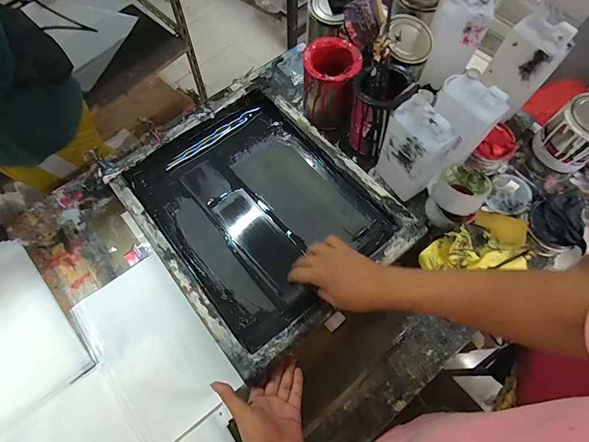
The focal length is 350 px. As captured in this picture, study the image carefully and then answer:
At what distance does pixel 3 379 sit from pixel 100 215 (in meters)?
0.317

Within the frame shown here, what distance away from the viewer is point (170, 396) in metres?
0.577

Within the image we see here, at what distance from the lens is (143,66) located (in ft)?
4.332

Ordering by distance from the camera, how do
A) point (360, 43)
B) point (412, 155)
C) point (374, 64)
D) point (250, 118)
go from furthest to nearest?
1. point (250, 118)
2. point (360, 43)
3. point (374, 64)
4. point (412, 155)

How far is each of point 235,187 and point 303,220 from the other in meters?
0.160

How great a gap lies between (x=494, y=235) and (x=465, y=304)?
0.312 meters

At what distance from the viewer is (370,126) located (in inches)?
25.52

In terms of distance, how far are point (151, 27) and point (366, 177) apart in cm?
123.4

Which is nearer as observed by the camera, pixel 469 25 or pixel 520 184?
pixel 469 25

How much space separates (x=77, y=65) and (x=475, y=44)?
53.93 inches

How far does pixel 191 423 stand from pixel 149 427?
0.065 meters

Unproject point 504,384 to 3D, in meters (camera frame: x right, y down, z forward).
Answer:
(0.467, 0.363, 0.771)

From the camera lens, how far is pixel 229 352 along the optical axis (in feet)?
1.777

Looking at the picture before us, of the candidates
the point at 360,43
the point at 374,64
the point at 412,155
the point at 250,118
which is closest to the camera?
the point at 412,155

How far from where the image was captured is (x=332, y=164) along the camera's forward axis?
0.710 metres

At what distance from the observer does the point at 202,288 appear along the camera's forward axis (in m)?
0.608

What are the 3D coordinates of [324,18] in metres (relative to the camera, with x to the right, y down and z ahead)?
(0.062, -0.422, 0.719)

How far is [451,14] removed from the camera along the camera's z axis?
647 millimetres

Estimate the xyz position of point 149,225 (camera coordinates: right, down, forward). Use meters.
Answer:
(-0.269, 0.008, 0.641)

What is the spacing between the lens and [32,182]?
86.1cm

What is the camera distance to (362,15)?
0.690 metres

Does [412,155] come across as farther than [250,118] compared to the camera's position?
No

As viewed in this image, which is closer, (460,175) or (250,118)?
(460,175)
